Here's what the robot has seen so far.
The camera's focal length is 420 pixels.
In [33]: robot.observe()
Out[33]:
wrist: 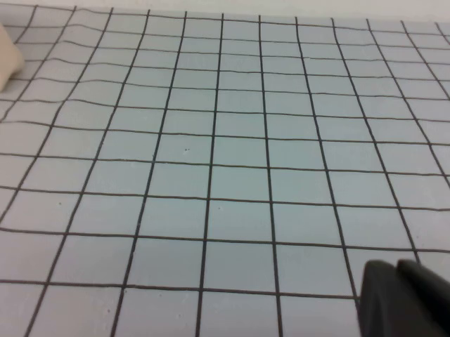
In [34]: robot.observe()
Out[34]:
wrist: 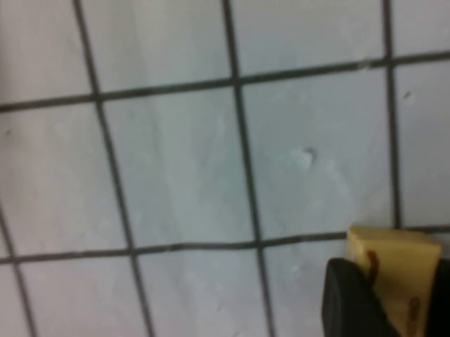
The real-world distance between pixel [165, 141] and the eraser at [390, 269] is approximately 2.9 in.
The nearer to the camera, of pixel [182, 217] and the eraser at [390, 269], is the eraser at [390, 269].
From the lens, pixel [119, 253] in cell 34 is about 5.7 in away.
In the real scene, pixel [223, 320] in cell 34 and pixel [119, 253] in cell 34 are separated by 1.7 in, point to point.
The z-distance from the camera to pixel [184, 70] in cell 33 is 16.3 in.
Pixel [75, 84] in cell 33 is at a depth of 15.2 in.
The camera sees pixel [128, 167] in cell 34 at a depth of 5.4 in.
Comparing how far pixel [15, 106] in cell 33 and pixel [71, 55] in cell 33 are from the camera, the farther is pixel [71, 55] in cell 33.
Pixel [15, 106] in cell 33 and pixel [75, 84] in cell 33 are 2.2 in apart.
